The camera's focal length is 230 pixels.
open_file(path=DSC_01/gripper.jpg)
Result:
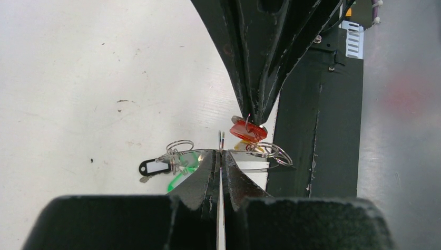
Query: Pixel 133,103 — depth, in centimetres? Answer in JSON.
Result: {"answer_cm": 34.6}
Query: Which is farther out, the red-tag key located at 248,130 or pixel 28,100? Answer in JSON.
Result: {"answer": "pixel 28,100"}
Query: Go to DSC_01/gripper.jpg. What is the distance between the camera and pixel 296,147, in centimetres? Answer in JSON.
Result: {"answer_cm": 33.3}
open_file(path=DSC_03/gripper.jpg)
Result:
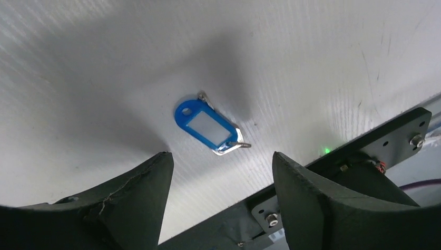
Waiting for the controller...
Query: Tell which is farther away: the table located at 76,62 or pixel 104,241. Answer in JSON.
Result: {"answer": "table located at 76,62"}
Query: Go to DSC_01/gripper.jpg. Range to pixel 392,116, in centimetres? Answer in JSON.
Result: {"answer_cm": 35.0}
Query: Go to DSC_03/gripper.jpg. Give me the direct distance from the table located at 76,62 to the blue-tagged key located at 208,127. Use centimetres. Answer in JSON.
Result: {"answer_cm": 7.8}
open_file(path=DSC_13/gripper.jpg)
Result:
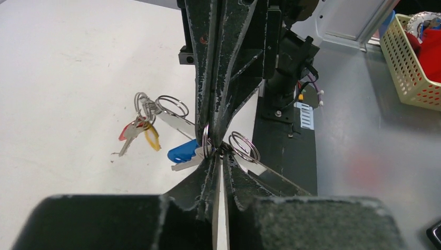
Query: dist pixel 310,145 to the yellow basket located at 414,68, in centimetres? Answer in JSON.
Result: {"answer_cm": 34.1}
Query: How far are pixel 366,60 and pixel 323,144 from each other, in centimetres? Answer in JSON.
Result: {"answer_cm": 35.9}
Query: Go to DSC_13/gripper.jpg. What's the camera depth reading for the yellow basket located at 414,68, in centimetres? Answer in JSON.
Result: {"answer_cm": 53.2}
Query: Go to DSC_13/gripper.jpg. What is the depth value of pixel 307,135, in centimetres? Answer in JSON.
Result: {"answer_cm": 46.7}
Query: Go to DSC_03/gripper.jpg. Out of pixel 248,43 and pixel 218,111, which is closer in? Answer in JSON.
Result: {"answer": "pixel 248,43"}
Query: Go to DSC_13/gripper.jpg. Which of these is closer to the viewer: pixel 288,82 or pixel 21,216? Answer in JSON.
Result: {"answer": "pixel 21,216"}
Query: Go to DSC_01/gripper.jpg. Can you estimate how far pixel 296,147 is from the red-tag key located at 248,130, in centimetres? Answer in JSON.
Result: {"answer_cm": 20.8}
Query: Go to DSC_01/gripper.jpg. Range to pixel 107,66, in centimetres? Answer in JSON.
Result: {"answer_cm": 36.1}
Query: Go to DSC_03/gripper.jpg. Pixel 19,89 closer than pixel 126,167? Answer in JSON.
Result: {"answer": true}
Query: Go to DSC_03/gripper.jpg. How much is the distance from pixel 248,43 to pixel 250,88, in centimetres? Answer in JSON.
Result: {"answer_cm": 2.7}
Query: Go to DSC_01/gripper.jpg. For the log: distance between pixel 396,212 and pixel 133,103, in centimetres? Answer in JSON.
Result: {"answer_cm": 40.9}
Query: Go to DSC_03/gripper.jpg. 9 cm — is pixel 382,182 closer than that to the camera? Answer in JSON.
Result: {"answer": false}
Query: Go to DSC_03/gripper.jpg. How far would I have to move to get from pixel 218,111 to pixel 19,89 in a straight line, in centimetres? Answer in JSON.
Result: {"answer_cm": 9.8}
